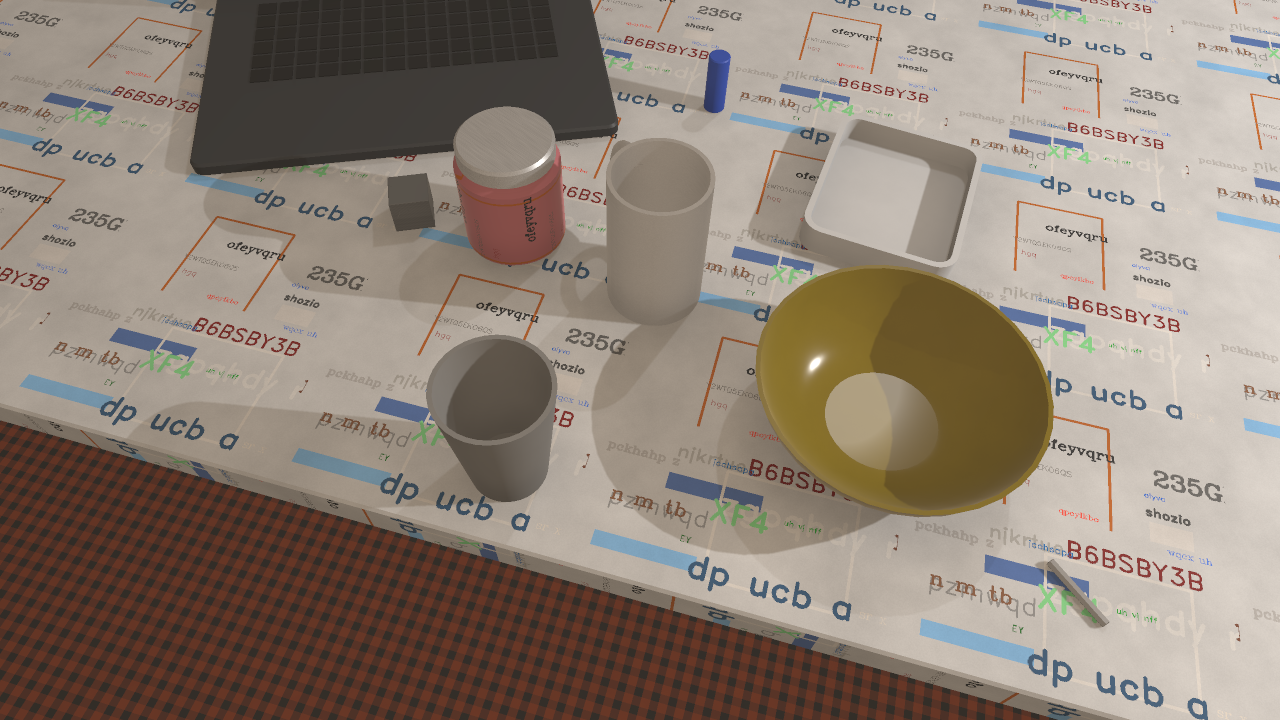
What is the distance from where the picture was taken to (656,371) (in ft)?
1.96

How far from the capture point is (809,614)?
506 mm

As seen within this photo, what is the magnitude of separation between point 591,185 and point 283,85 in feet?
0.93

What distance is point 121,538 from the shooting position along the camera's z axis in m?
1.22

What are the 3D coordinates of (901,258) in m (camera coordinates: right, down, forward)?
(0.191, -0.074, 0.632)

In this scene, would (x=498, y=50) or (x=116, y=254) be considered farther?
(x=498, y=50)

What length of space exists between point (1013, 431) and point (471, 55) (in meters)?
0.54

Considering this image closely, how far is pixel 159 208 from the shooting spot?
2.197ft

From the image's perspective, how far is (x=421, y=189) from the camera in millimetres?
648

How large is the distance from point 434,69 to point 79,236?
0.31 metres

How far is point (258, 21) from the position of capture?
78.1 centimetres

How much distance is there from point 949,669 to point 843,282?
249mm

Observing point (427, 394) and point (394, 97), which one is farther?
point (394, 97)

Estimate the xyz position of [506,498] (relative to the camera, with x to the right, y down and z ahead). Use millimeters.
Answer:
(-82, 85, 534)

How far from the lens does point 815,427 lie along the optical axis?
570mm

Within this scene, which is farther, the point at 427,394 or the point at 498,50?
the point at 498,50

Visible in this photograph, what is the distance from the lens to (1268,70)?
79.9 cm

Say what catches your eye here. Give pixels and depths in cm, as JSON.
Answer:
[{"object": "jar", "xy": [510, 185], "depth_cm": 57.6}, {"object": "bowl", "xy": [904, 391], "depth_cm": 58.9}]
